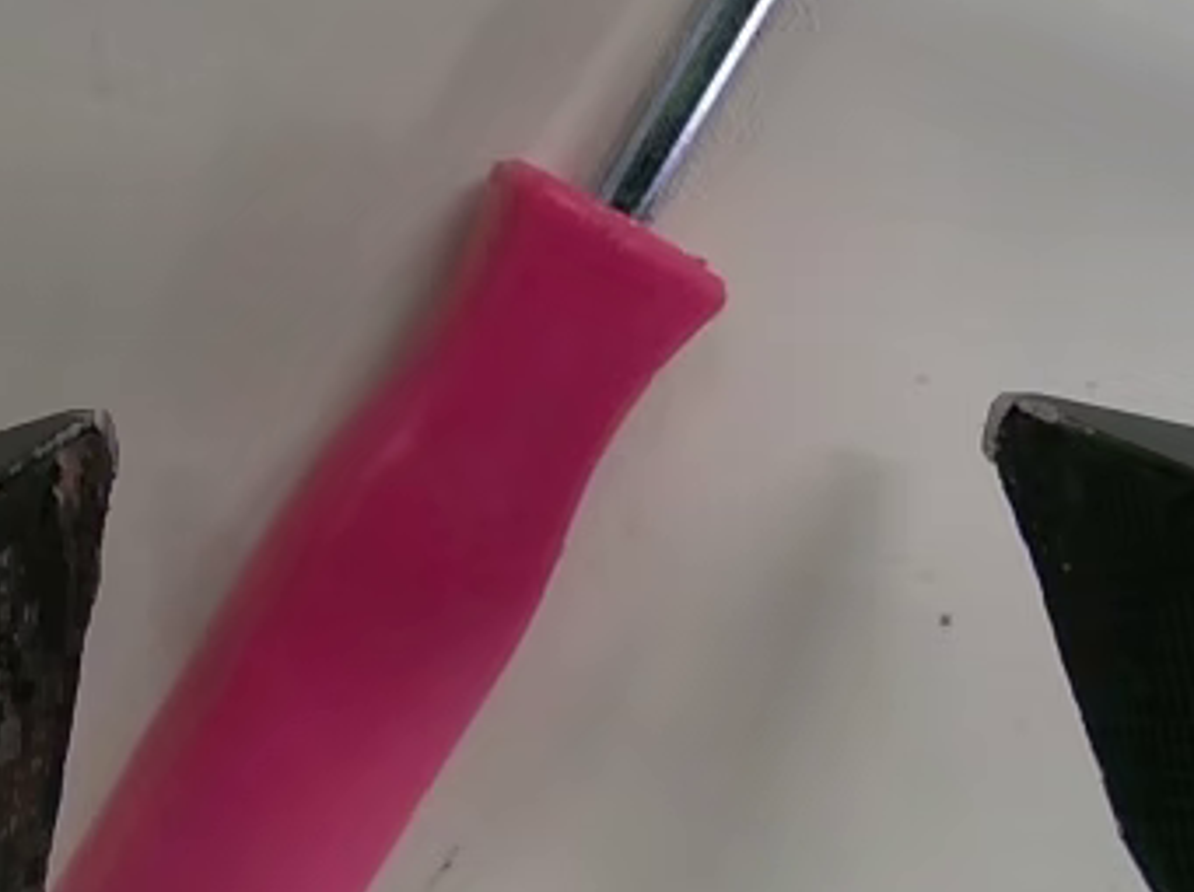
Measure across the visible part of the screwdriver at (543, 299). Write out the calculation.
Real size: about 1.7 cm
Edges: (471, 255), (656, 369)
Size in pixels = sqrt((656 - 471)^2 + (369 - 255)^2) = 217 px
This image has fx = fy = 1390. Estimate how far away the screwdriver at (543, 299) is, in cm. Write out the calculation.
Distance from the camera = focal length * real size / size in pixels = 1390 * 1.7 / 217 = 10.9 cm
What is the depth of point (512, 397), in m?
0.108
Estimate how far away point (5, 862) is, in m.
0.077
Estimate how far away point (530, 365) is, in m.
0.108
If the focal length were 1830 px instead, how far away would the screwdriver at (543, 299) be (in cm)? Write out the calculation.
Distance from the camera = focal length * real size / size in pixels = 1830 * 1.7 / 217 = 14.3 cm
